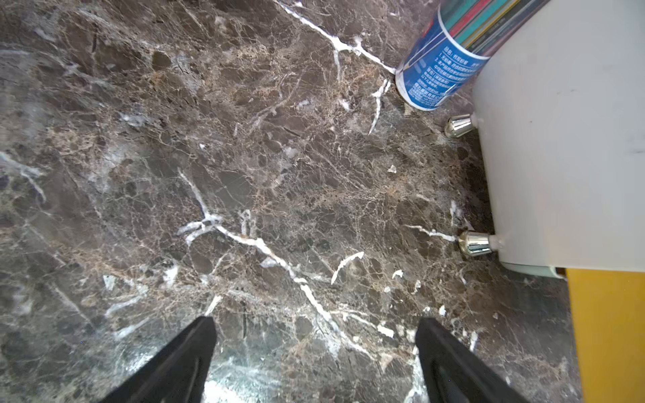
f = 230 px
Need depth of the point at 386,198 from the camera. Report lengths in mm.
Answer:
Roughly 237 mm.
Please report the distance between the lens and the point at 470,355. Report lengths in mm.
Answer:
It's roughly 73 mm from the lens.
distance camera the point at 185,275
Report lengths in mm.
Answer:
Close to 178 mm.
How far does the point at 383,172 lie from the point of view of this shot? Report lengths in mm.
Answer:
Its depth is about 241 mm.
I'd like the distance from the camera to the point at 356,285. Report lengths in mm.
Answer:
213 mm or so.
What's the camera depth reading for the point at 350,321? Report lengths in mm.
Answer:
It's roughly 206 mm from the lens.
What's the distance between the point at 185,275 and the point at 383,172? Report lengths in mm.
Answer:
The distance is about 204 mm.
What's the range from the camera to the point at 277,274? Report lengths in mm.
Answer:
It's about 196 mm away.
